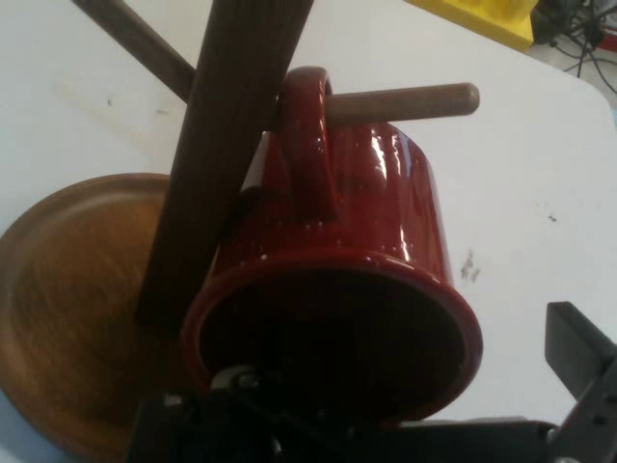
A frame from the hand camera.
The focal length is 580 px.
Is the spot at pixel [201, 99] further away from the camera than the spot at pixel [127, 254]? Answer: no
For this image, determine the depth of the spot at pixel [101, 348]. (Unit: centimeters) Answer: about 24.7 centimetres
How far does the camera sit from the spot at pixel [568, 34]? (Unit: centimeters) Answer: about 216.8 centimetres
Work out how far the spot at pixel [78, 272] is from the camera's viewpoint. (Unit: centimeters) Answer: about 26.5 centimetres
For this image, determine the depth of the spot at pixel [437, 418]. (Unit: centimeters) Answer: about 30.0 centimetres
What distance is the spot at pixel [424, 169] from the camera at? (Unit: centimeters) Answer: about 22.3 centimetres
